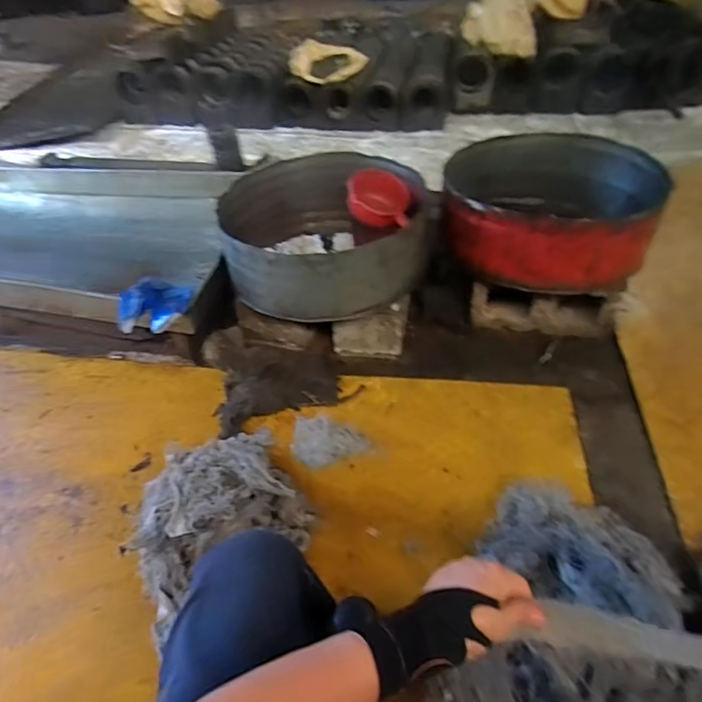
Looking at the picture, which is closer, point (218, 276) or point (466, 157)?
point (218, 276)

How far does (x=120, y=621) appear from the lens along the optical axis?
91.0 cm

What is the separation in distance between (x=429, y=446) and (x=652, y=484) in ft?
1.430

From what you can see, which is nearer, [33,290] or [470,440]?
[470,440]

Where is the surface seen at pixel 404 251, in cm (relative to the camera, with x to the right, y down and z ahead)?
(12.3, -22.7, 116.7)

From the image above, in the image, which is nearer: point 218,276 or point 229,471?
point 229,471

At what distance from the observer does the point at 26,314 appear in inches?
57.20

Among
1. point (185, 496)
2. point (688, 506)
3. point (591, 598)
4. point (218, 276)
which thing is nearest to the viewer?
point (591, 598)

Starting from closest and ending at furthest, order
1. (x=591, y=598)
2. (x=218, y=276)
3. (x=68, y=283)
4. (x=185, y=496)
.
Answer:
(x=591, y=598) → (x=185, y=496) → (x=218, y=276) → (x=68, y=283)

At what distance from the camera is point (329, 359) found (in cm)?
139.7

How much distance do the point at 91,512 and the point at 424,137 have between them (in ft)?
7.150

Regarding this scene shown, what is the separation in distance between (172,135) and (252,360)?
186.4 cm

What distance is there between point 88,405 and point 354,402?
69.2 cm

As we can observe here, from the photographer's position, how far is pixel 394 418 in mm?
1193

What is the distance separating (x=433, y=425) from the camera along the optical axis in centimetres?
115.4

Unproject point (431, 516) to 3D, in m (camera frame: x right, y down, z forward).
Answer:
(0.157, 0.320, 0.990)

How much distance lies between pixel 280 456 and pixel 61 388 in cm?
64.8

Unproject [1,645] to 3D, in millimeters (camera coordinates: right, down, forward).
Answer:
(-616, 519, 902)

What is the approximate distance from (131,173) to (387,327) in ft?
4.160

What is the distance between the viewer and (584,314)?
1354 millimetres

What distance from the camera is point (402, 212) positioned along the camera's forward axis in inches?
55.47

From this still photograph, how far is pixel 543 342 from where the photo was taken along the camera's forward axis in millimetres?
1340

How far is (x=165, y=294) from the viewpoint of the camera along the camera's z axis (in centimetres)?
130.2
